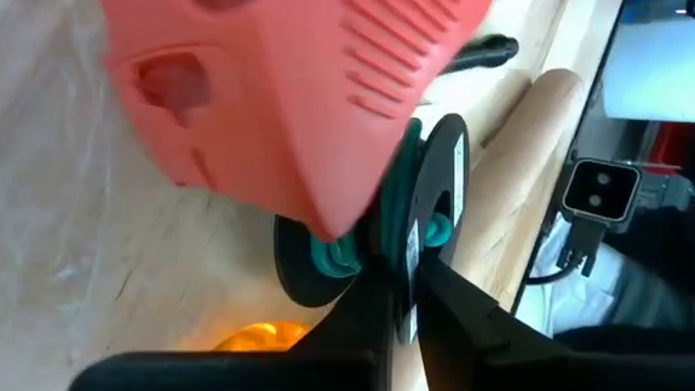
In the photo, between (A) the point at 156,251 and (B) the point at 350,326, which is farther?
(A) the point at 156,251

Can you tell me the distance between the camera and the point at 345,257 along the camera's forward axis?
0.10 meters

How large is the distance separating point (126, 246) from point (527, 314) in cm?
32.0

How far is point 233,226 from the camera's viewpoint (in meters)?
0.11

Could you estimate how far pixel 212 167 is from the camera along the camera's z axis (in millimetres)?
69

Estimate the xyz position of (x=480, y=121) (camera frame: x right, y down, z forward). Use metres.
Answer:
(0.067, -0.038, 0.198)

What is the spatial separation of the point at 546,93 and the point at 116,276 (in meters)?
0.21

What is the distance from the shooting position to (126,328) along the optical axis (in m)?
0.10

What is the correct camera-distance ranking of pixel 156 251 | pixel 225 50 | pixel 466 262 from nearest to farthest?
pixel 225 50 → pixel 156 251 → pixel 466 262

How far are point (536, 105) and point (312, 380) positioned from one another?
8.15 inches

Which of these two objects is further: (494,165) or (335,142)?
(494,165)

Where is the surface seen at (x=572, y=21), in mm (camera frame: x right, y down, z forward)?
(149, -115, 255)

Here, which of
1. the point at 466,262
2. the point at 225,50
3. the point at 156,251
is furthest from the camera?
the point at 466,262

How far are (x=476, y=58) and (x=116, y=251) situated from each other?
154 mm

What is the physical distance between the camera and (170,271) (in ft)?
0.34

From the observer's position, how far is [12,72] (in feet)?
0.25

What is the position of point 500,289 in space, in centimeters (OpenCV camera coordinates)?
(10.7, 6.6, 26.7)

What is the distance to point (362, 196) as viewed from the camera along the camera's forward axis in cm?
6.7

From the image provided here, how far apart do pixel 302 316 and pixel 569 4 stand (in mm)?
254

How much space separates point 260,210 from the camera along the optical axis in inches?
4.70

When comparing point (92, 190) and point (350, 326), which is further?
point (92, 190)

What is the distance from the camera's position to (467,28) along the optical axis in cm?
6.7

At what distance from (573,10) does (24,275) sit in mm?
307
